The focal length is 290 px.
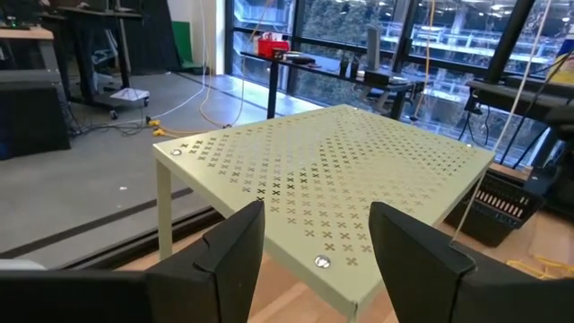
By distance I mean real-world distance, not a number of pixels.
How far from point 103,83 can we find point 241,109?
153.9 cm

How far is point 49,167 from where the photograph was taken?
6.673 feet

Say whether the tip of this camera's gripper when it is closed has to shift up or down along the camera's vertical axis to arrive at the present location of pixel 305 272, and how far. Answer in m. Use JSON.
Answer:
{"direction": "down", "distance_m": 0.040}

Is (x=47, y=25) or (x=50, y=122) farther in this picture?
(x=47, y=25)

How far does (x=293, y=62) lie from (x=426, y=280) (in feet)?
7.885

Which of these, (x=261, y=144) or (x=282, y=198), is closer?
(x=282, y=198)

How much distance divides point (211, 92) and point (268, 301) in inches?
160.45

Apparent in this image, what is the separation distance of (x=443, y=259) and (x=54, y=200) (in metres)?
2.205

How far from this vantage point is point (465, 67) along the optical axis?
2.836m

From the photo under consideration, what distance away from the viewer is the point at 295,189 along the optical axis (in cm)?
23.1

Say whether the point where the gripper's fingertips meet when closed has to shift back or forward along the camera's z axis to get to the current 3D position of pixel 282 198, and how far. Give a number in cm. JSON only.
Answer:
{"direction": "forward", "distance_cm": 10.8}

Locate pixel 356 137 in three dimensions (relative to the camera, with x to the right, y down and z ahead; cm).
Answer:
(8.1, -3.2, 35.1)

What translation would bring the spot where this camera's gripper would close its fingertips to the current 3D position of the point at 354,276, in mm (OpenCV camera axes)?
(25, 41, 46)

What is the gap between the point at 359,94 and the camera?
3.330 metres

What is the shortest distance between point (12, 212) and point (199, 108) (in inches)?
84.16

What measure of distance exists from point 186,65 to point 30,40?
2704mm

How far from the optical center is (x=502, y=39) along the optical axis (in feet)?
3.120

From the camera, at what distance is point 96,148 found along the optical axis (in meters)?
2.343

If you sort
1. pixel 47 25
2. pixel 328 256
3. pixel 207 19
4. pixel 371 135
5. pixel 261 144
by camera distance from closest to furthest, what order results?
1. pixel 328 256
2. pixel 261 144
3. pixel 371 135
4. pixel 47 25
5. pixel 207 19

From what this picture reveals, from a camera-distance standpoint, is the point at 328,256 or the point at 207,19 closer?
the point at 328,256

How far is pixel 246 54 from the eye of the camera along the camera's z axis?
9.070ft

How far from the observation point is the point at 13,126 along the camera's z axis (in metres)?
2.021

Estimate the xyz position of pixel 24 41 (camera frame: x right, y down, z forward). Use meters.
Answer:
(-1.929, -0.892, 2.096)

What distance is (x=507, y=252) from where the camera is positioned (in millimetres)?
425

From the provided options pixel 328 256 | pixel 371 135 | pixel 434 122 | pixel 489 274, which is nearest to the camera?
pixel 489 274

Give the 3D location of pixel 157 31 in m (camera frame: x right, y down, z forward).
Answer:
(-1.674, -1.675, 3.644)

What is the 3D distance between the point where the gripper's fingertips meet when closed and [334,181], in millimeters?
143
